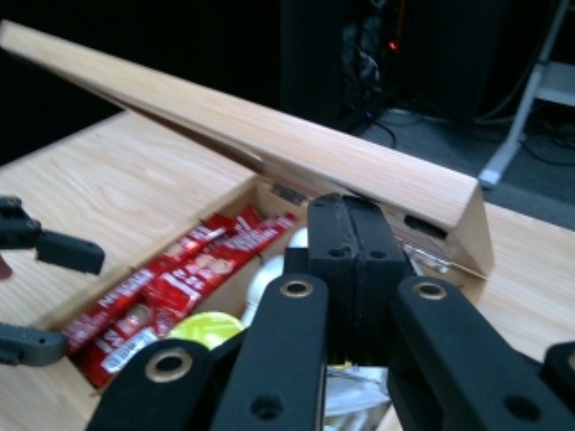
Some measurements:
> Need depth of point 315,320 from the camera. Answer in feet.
0.2 ft.
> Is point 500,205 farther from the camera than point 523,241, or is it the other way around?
Point 500,205.
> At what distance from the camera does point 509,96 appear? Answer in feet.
5.7 ft.
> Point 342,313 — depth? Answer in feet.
0.3 ft.
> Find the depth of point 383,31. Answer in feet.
5.9 ft.
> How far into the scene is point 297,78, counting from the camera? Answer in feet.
5.2 ft.
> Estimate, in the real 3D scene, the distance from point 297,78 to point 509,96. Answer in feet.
3.3 ft.
